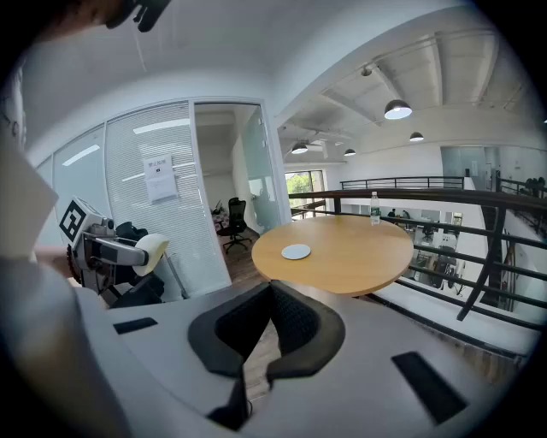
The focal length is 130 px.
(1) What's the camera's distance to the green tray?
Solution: No green tray in view, so I can't say.
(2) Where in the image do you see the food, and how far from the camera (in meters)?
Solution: No food in view, so I can't say.
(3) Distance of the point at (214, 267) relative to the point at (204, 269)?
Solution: The point at (204, 269) and the point at (214, 267) are 0.12 m apart.
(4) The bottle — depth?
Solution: Relative to the camera, the bottle sits at a depth of 0.75 m.
